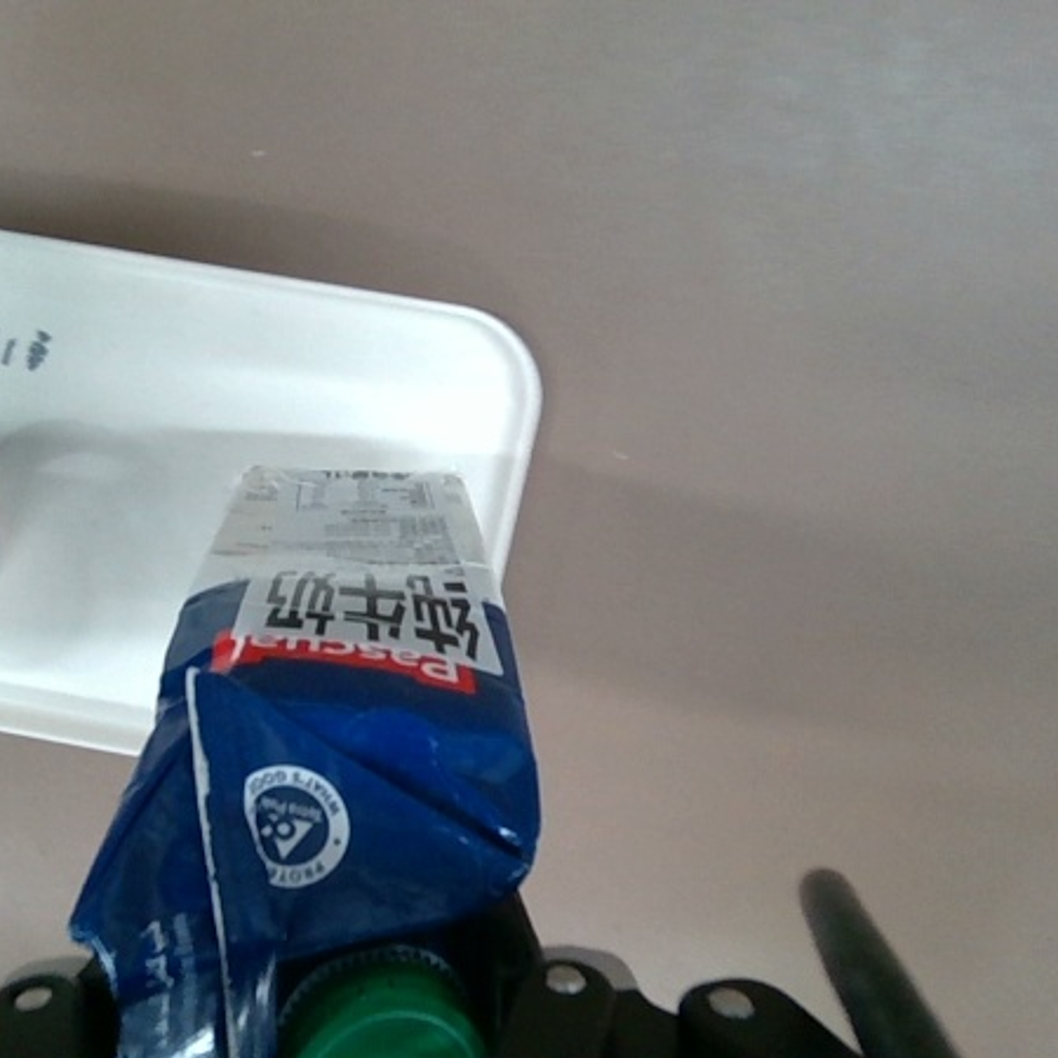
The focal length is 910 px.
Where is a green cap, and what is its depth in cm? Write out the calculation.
Location: (372, 1054)
Edge pixels: (280, 1036), (480, 1036)
Apparent span = 480 − 280 = 200 px
Actual span ≈ 2.4 cm
Distance = focal length × actual span / apparent span = 910 × 2.4 / 200 = 10.9 cm
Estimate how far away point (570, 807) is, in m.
0.425
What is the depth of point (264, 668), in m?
0.125
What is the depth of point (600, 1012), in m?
0.109
